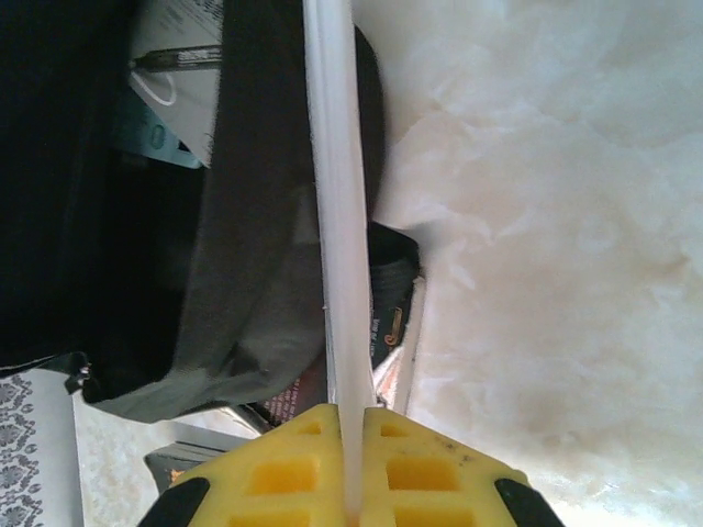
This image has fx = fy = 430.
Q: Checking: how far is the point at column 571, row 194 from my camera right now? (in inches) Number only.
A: 7.3
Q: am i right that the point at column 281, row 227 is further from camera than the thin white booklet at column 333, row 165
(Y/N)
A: Y
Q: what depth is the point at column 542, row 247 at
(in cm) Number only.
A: 19.4
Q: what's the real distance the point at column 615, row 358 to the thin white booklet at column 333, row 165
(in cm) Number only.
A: 15.9
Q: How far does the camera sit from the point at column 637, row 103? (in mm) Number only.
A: 168
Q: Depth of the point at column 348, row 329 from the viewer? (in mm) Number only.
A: 90
